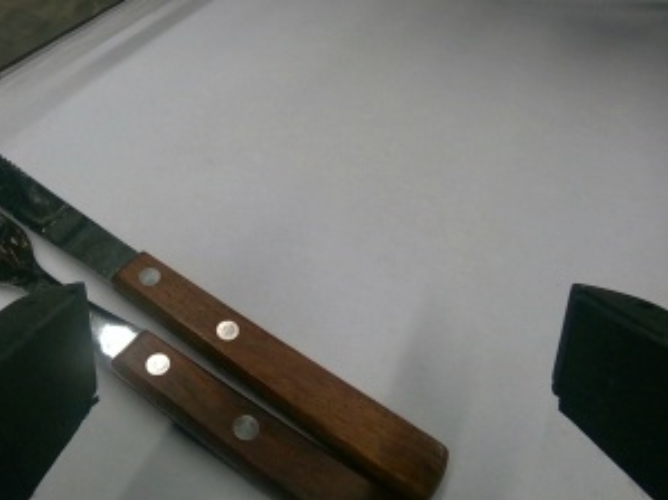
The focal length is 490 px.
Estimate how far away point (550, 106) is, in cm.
22.3
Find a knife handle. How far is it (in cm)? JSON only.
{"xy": [369, 436], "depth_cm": 11.2}
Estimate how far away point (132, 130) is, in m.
0.18
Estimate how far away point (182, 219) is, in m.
0.16
